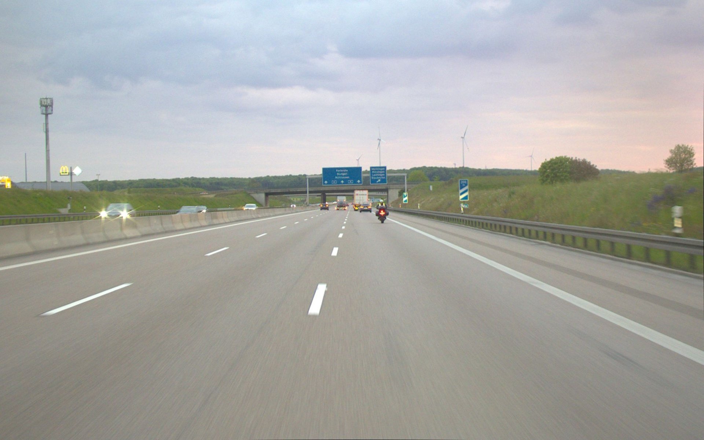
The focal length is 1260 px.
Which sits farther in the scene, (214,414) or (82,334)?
(82,334)

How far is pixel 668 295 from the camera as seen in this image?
1954cm

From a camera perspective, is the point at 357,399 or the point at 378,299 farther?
the point at 378,299

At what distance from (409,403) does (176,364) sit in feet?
9.23

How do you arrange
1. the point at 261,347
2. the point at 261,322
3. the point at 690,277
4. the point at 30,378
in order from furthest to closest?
1. the point at 690,277
2. the point at 261,322
3. the point at 261,347
4. the point at 30,378

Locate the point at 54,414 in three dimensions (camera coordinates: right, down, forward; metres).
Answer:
(-2.04, 1.36, 8.68)

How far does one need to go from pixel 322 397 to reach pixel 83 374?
7.86 ft

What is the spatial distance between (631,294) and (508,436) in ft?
39.9

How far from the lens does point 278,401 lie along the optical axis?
9363mm

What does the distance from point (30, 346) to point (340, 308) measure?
17.3 ft

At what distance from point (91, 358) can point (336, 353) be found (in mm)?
2332

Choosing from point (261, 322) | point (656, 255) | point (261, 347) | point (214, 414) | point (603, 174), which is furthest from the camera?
point (603, 174)

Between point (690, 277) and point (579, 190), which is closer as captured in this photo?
point (690, 277)

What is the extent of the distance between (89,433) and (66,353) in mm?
4240

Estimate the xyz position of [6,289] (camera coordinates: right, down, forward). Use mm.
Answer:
(-5546, 1192, 20270)

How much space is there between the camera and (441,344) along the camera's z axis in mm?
13012

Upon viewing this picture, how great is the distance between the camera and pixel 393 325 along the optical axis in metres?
14.8

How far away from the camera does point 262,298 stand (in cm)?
1861

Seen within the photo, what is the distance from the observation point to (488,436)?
795 centimetres

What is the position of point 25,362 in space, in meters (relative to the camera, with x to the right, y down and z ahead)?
(-2.94, 1.32, 11.38)

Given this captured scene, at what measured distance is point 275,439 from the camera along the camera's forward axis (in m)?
7.75

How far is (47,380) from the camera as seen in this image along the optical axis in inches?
409

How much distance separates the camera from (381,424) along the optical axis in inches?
329
